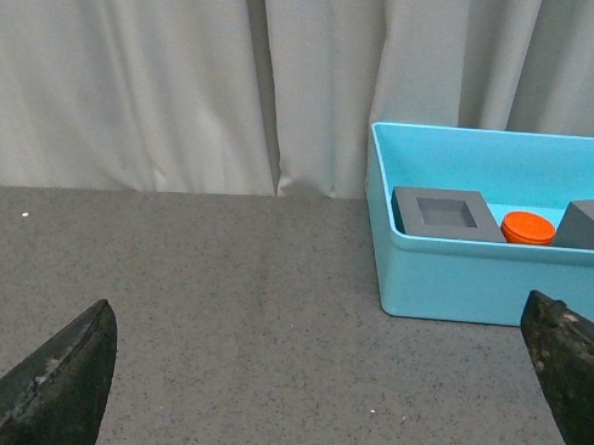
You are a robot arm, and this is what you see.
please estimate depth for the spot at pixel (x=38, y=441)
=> 6.8 centimeters.
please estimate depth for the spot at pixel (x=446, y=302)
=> 46.0 centimeters.
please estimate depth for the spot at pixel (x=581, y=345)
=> 8.6 centimeters.
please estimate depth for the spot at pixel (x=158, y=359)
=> 41.8 centimeters.
